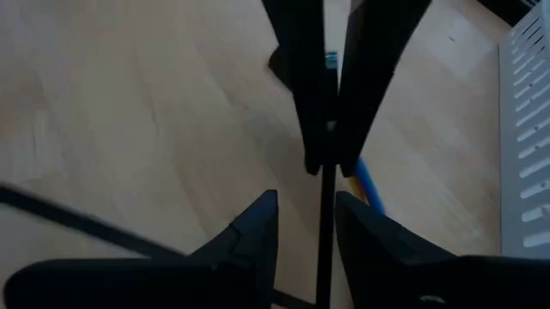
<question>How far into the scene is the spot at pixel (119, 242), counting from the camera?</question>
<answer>about 13 cm</answer>
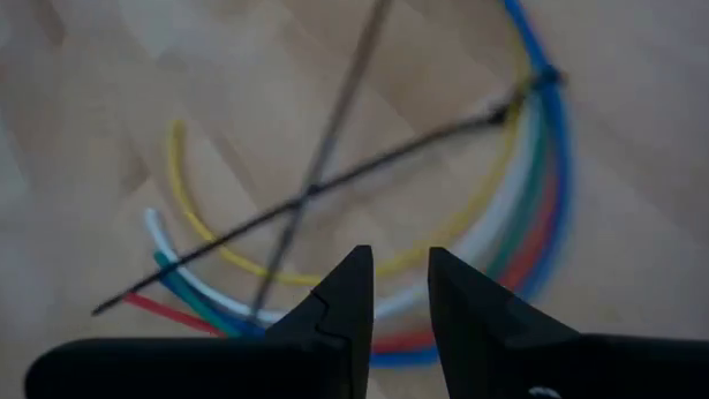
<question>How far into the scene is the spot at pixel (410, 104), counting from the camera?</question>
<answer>about 19 cm</answer>
